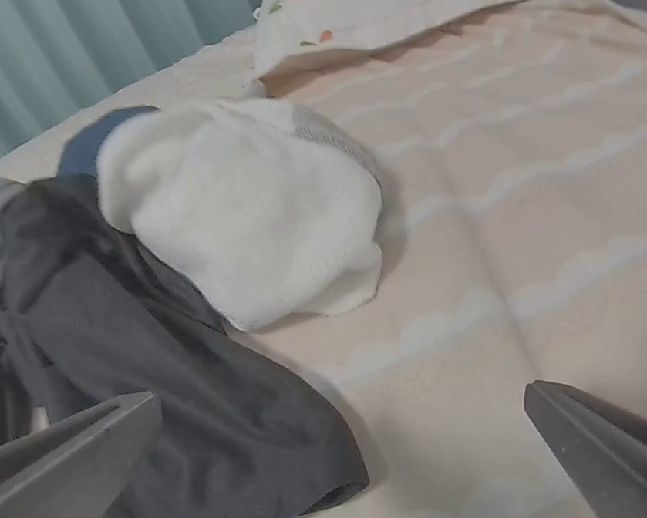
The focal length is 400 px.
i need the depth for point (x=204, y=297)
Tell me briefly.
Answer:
The camera is separated from point (x=204, y=297) by 0.208 m.
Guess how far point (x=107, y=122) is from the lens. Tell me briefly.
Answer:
The scene depth at point (x=107, y=122) is 0.267 m.
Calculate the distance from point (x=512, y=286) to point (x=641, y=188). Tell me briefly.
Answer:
Point (x=512, y=286) and point (x=641, y=188) sit about 0.099 m from each other.
